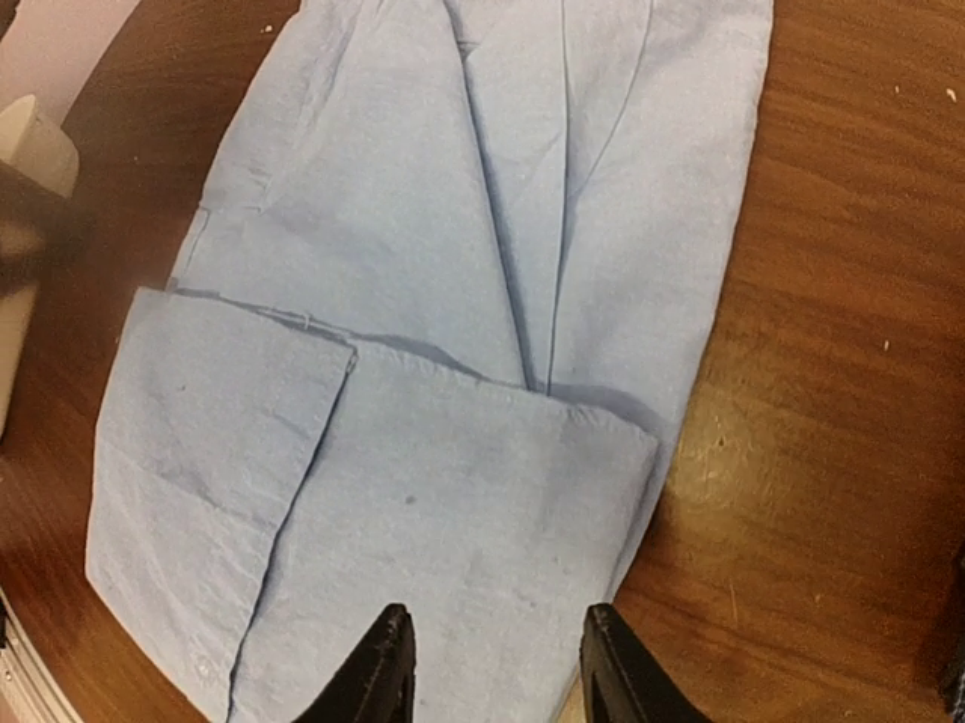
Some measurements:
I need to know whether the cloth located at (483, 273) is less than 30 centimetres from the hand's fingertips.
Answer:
Yes.
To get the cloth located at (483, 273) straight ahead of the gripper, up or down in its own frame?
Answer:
Up.
